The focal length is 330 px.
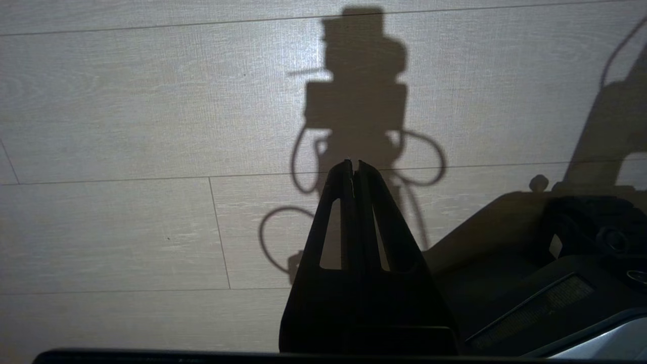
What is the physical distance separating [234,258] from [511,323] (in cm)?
37.5

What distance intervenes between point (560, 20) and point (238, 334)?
64.7cm

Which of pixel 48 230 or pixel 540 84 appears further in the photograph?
pixel 48 230

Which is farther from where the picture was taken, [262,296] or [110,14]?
[262,296]

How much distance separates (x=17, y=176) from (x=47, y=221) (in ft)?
0.250

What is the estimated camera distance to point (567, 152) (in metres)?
0.439

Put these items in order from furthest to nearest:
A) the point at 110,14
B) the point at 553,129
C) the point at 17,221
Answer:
the point at 17,221 > the point at 553,129 > the point at 110,14

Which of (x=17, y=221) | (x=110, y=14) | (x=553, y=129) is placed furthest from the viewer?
(x=17, y=221)

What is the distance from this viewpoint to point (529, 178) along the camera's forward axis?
1.488 ft

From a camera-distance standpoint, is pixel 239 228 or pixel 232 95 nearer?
pixel 232 95

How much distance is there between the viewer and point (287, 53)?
40.2 cm

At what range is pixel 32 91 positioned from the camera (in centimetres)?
42.6

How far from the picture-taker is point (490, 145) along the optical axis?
439 mm

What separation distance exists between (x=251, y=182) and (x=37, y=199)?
0.327 meters

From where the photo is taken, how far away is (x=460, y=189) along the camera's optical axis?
462mm

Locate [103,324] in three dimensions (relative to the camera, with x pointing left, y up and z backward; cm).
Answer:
(38.5, -24.2, -56.8)

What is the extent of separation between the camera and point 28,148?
45.5 cm

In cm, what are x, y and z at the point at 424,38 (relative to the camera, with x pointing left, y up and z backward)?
(-12.1, 17.7, -39.3)

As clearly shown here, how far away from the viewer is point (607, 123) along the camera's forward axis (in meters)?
0.424

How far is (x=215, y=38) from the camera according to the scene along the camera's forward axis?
1.302 ft

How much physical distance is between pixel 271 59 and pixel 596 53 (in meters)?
0.396

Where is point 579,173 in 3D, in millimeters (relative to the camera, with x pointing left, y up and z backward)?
(-353, 17, -449)

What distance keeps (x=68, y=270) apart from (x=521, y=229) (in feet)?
2.332
